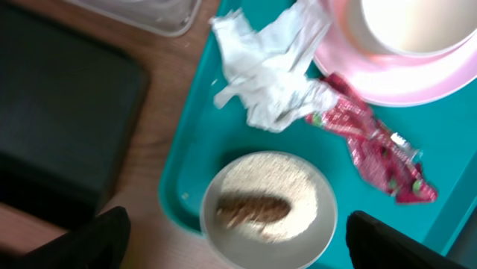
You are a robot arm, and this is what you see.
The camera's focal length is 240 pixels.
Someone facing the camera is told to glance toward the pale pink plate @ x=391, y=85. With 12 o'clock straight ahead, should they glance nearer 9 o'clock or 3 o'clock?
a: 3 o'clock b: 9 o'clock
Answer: b
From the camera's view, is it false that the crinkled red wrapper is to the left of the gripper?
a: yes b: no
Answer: a
